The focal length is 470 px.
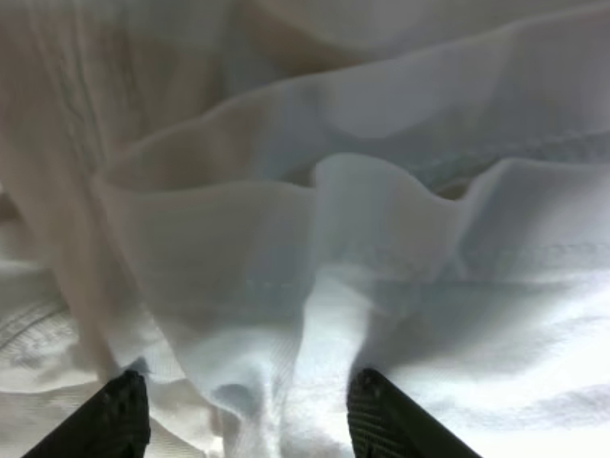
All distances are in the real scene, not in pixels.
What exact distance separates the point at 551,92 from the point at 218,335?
75 mm

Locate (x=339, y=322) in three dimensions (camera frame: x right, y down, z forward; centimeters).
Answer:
(0.7, 1.9, 9.8)

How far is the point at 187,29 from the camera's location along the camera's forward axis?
74 mm

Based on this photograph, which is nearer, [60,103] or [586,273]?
[60,103]

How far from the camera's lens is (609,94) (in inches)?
3.38

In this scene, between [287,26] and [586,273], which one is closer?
[287,26]

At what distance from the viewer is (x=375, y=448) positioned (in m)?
0.081

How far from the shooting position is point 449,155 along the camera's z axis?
8.7cm

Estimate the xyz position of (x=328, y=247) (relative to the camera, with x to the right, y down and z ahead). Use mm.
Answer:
(4, 3, 91)

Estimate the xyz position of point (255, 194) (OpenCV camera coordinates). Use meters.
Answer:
(-0.009, -0.006, 0.085)

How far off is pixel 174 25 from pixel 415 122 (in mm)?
44

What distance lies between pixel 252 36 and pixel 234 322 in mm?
53

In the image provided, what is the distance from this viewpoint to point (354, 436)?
9.5 centimetres

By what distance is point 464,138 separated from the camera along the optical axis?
0.086m

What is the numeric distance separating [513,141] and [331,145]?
1.27 inches

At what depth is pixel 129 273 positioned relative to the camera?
8.9 cm

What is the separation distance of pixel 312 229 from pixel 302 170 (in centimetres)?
1.2

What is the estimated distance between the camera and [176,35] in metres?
0.074

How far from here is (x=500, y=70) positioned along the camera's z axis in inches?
3.25

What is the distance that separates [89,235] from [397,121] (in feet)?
0.198

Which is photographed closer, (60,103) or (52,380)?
(60,103)
